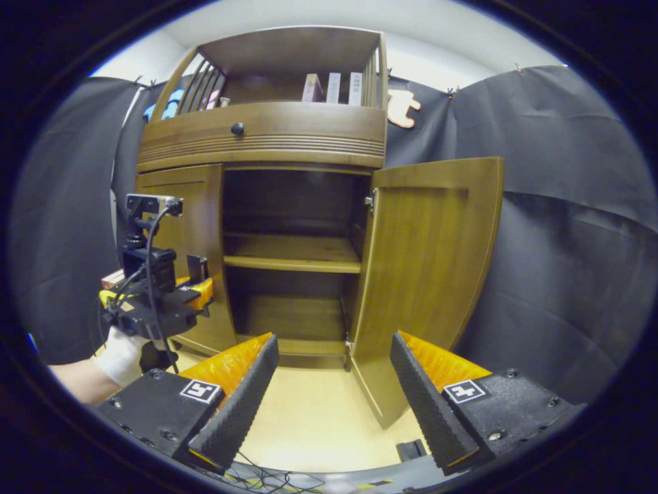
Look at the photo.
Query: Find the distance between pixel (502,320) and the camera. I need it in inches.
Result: It's 23.6 inches away.
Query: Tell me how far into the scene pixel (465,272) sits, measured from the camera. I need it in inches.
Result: Pixel (465,272) sits about 6.8 inches away.
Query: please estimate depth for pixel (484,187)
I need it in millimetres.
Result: Roughly 148 millimetres from the viewpoint.
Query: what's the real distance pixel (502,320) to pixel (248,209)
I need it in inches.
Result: It's about 42.5 inches.
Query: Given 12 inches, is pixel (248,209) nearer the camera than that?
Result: no
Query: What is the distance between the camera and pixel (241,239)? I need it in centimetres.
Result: Approximately 60.2 centimetres.
